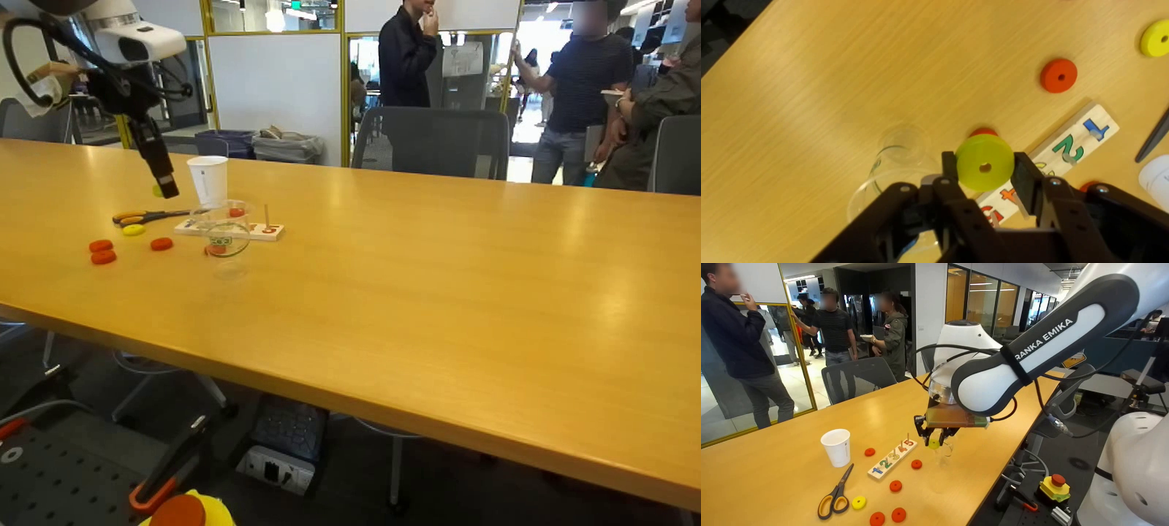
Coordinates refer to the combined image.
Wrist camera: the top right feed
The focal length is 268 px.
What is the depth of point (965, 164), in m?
0.162
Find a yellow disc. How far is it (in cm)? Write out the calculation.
Location: (985, 175)
Endpoints: (963, 142), (1004, 183)
Apparent size = sqrt((1004 - 963)**2 + (183 - 142)**2) = 58 px
True size ~ 3.6 cm
Distance = focal length * true size / apparent size = 268 * 3.6 / 58 = 16.6 cm
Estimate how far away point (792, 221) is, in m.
0.350
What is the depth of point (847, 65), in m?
0.260
